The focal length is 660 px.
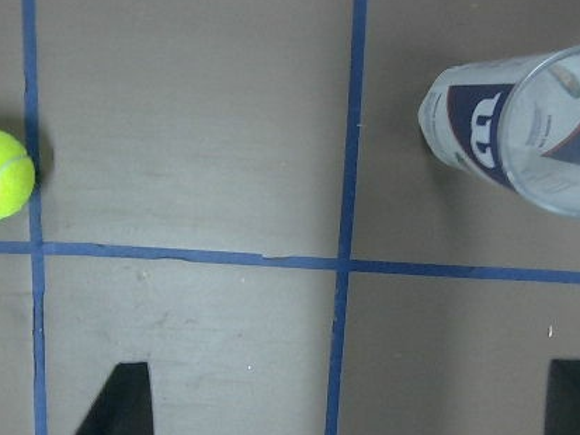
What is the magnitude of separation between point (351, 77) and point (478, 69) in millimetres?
121

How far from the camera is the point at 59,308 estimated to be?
20.58 inches

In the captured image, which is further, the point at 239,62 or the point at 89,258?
the point at 89,258

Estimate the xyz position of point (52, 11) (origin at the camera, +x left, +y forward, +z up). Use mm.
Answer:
(171, 474, 148)

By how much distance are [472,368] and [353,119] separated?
0.221 metres

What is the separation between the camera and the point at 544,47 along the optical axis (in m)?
0.471

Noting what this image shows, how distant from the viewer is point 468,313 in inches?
20.29

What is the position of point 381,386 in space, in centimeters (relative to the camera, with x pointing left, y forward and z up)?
(-7.4, 53.0, -13.7)

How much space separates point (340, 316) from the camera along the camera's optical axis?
20.42 inches

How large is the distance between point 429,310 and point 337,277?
0.077m

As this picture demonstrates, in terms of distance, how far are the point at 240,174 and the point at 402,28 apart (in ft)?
0.522

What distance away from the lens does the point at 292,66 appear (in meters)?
0.478

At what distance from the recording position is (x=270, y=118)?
0.487m

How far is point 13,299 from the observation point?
52.2 centimetres

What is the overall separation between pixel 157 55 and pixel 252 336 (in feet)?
0.745

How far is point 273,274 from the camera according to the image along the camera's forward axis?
0.512 meters

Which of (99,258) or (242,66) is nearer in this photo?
(242,66)

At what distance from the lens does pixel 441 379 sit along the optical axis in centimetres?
52.8

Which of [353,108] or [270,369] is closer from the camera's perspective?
[353,108]

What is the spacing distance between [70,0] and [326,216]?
0.243 m

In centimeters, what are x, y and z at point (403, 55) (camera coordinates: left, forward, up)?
(-8.2, 47.5, 11.8)
